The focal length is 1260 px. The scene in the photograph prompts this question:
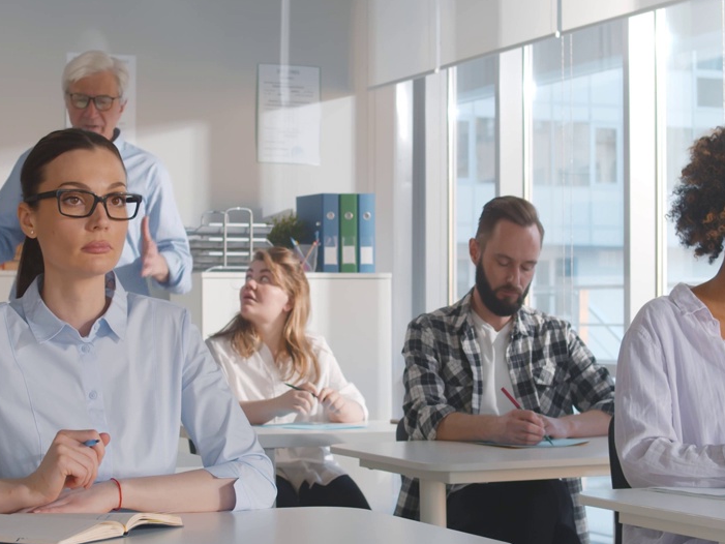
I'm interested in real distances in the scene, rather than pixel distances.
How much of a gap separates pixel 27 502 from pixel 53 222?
1.52 feet

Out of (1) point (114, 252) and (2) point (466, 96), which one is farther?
(2) point (466, 96)

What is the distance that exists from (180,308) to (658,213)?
3133 millimetres

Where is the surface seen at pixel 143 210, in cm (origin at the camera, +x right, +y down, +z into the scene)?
(-65, -18, 375)

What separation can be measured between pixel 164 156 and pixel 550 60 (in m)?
1.83

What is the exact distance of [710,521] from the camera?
1851 mm

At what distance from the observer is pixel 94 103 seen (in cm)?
351

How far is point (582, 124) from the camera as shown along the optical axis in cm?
518

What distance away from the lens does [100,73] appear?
352 cm

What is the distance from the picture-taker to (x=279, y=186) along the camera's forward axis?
20.1 feet

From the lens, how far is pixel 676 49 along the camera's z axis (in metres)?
4.74

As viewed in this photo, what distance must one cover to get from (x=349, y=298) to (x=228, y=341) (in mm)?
1742

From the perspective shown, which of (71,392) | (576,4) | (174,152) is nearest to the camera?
(71,392)

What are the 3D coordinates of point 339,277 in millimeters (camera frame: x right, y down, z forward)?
(-103, 25, 5719)

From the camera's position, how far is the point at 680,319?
7.88 ft

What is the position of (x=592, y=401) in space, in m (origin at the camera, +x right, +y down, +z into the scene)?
(0.64, 0.36, 3.55)

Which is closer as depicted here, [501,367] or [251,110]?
[501,367]

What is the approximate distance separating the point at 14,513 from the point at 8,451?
0.21m

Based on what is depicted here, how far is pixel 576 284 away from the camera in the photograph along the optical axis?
204 inches

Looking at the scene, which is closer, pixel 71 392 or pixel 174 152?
pixel 71 392

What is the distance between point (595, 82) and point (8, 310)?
11.6 feet

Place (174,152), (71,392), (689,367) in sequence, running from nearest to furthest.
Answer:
(71,392), (689,367), (174,152)

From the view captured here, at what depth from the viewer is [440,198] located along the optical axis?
624 cm
